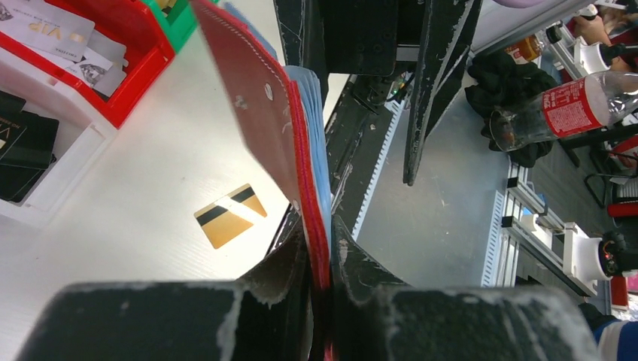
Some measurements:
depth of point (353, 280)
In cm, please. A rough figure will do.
8 centimetres

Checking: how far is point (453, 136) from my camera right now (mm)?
735 millimetres

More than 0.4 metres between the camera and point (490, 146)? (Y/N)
Y

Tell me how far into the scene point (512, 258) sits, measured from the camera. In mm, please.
775 millimetres

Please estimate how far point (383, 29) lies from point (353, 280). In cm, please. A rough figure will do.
15 centimetres

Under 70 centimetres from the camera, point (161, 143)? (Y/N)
Y

